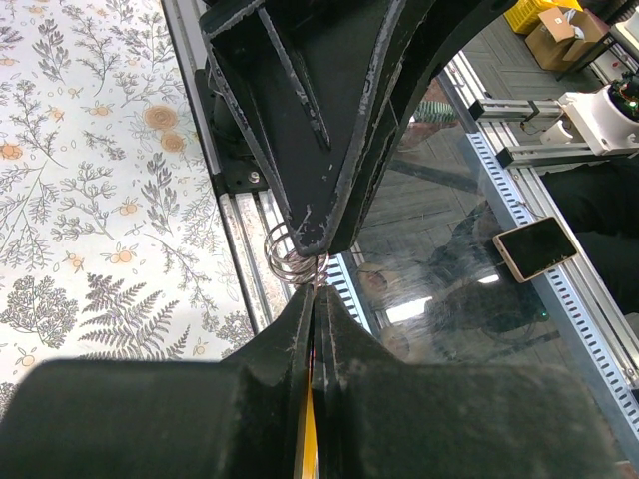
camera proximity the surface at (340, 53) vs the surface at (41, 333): The surface at (340, 53)
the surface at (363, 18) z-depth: 11.7cm
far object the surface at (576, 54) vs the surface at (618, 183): The surface at (576, 54)
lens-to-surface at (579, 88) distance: 306.8cm
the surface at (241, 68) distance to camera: 13.4cm
